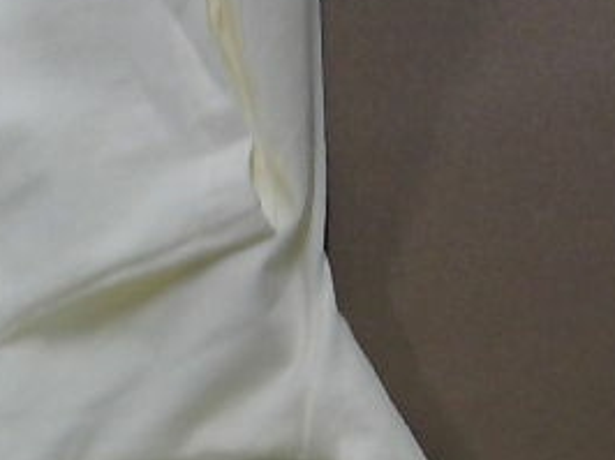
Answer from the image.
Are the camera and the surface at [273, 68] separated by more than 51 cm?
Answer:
No
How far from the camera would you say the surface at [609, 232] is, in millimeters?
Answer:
307 mm
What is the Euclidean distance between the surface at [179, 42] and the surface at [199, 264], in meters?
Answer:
0.070 m
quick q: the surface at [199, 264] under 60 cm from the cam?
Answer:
Yes
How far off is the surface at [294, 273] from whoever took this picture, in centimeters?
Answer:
32.5 cm
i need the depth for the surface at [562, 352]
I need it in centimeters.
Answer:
30.8 cm
